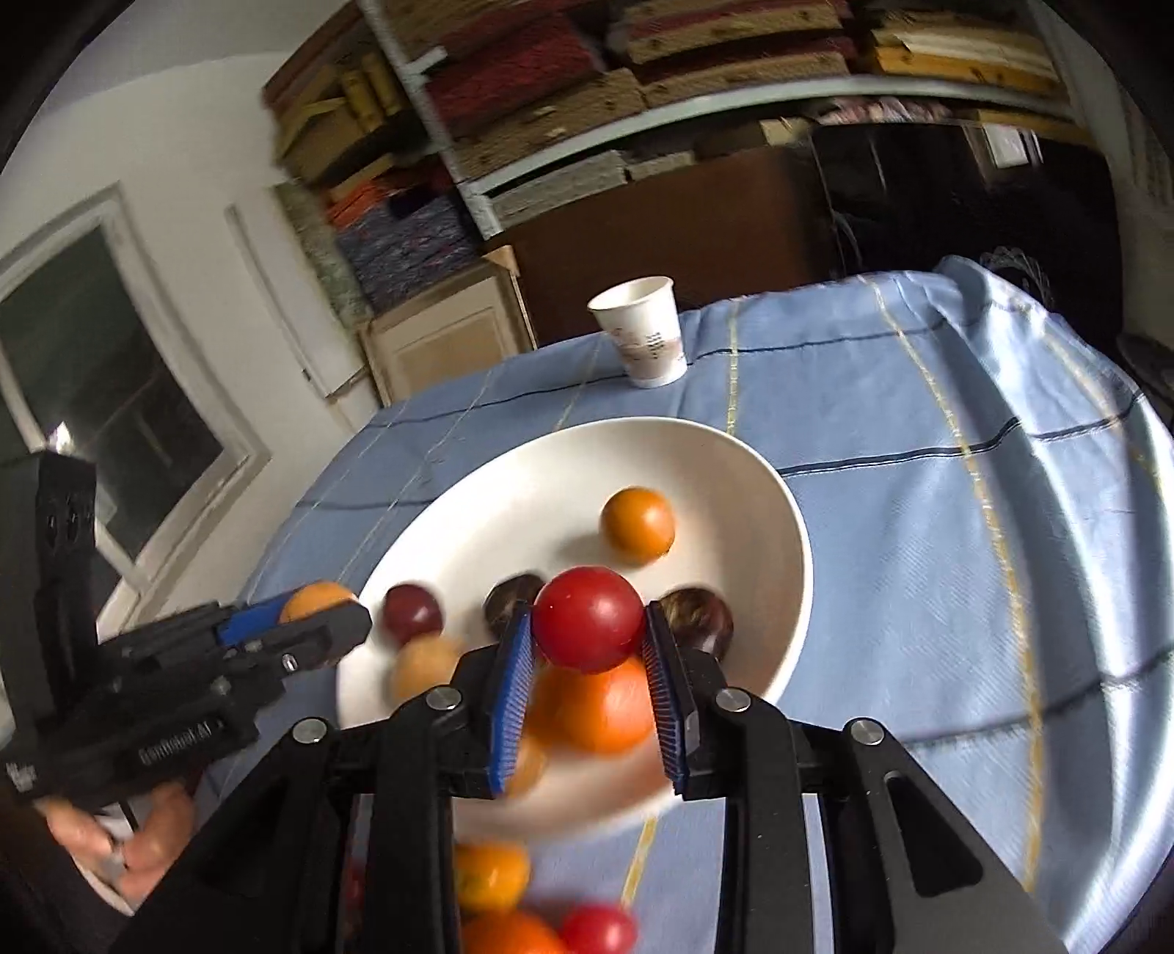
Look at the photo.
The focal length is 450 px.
> i wonder if the red tomato at 588,614 is wider than 6cm
True or false?
false
> closer one? the paper cup at 637,312 / the red tomato at 588,614
red tomato
